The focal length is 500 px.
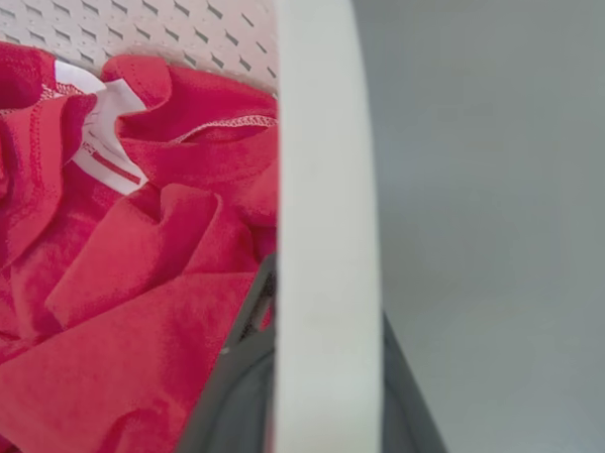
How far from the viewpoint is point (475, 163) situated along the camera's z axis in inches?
7.82

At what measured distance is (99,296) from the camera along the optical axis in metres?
0.171

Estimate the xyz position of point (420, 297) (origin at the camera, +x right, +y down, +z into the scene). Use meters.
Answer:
(0.048, 0.029, 0.201)

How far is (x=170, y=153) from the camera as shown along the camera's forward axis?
0.629 ft

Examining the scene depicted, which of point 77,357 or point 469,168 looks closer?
point 77,357

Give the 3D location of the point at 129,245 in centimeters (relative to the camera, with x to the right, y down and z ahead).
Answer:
(-6.1, 0.7, 17.4)

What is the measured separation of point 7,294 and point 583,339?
0.234 meters

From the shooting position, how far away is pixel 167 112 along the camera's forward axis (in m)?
0.198

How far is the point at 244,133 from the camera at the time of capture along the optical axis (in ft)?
0.647

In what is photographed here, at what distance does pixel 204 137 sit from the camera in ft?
0.659

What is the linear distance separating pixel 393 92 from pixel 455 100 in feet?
0.085

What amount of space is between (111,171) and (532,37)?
0.601ft

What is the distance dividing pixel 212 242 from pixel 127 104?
0.253 ft

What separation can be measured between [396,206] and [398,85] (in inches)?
2.05

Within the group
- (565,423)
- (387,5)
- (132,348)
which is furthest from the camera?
(387,5)

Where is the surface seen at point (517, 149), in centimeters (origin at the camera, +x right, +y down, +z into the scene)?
(8.5, -3.0, 19.4)

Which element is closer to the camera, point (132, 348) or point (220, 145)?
point (132, 348)

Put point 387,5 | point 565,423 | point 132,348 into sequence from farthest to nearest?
point 387,5 > point 565,423 > point 132,348

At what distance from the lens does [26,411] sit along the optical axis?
157mm

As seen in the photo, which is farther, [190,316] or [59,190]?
[59,190]

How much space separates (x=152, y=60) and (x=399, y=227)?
4.73 inches

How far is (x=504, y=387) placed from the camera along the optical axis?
18.8 centimetres

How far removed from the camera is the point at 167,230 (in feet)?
0.570
